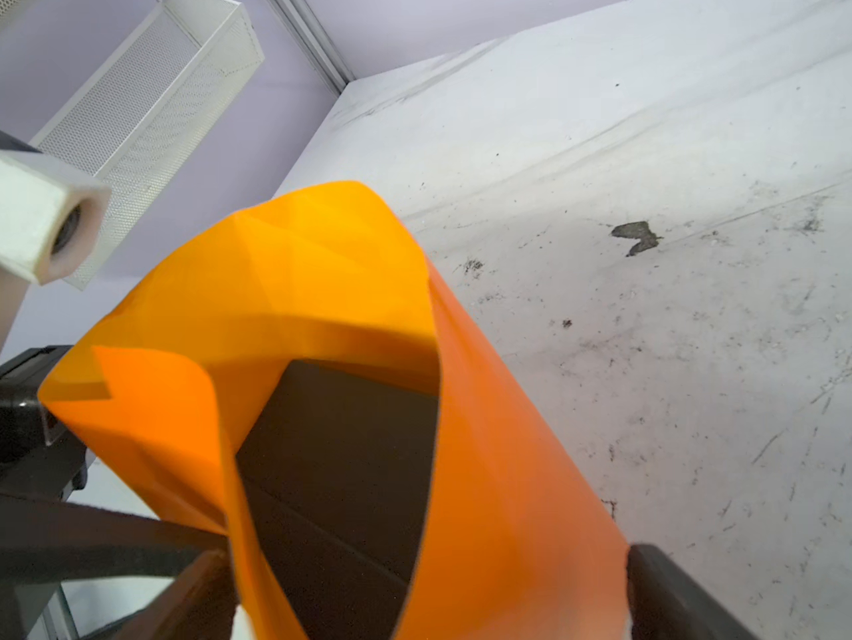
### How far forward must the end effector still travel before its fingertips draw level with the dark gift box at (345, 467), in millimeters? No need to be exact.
61

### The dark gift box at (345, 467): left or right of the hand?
left

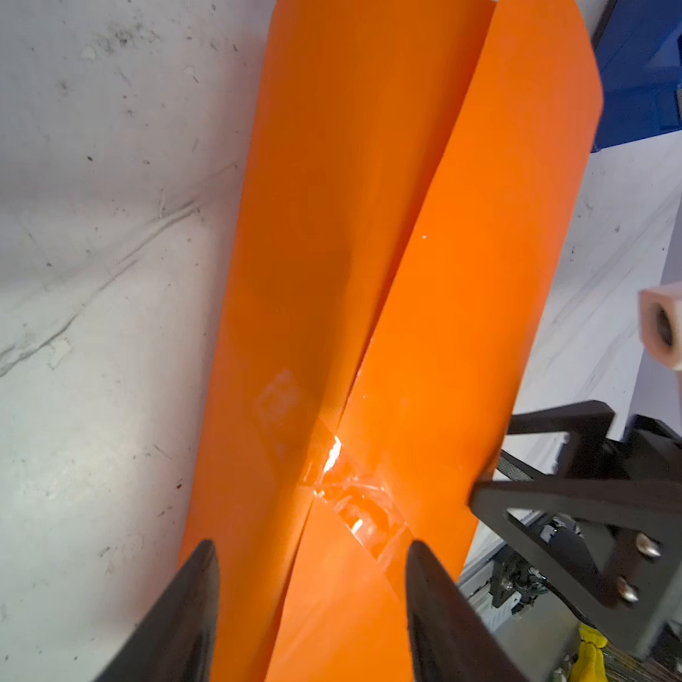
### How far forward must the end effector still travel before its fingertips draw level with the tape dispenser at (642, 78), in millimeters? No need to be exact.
251

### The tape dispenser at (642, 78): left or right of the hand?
right

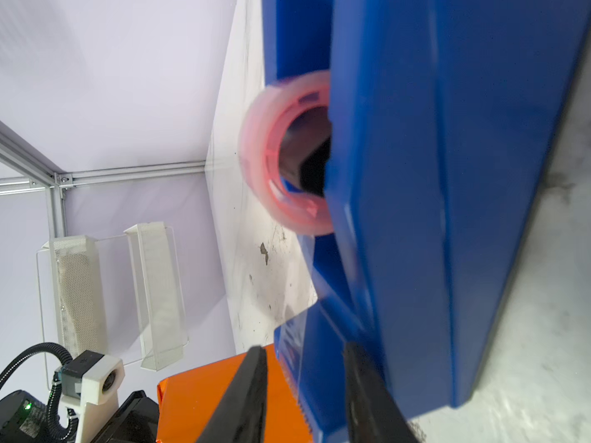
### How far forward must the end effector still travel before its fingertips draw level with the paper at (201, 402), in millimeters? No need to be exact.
93

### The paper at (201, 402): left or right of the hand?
left

